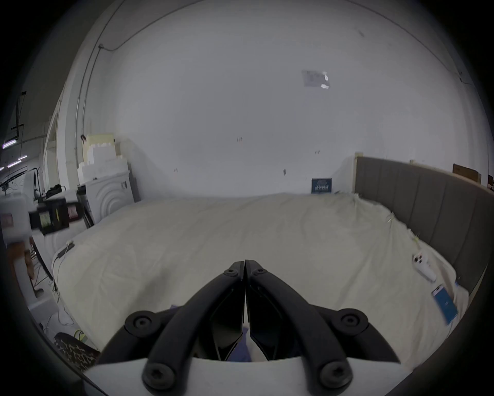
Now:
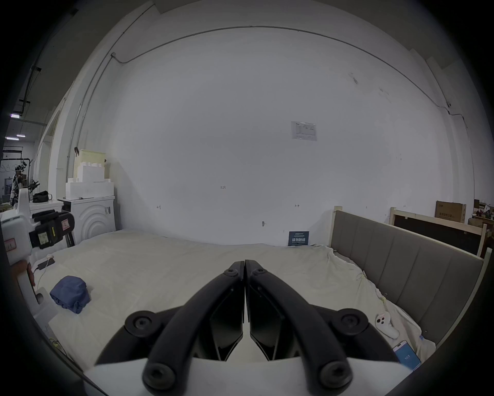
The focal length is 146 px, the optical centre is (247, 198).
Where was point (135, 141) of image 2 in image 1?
[141, 116]
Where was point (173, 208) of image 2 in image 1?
[186, 170]
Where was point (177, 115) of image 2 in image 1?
[178, 83]
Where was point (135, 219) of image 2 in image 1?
[152, 188]
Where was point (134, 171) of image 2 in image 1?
[144, 143]
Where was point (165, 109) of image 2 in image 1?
[165, 80]
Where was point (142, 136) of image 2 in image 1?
[147, 110]
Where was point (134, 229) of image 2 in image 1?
[152, 198]
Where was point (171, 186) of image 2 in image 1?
[182, 149]
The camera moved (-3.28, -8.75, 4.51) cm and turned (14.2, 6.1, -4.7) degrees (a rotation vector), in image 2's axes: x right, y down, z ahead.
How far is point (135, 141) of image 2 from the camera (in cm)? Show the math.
Match in image 1: (141, 116)
Lens distortion: too large to triangulate
Depth ≈ 117.8 cm
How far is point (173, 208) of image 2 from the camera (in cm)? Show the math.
Match in image 1: (186, 170)
Lens distortion: too large to triangulate
Depth ≈ 116.1 cm
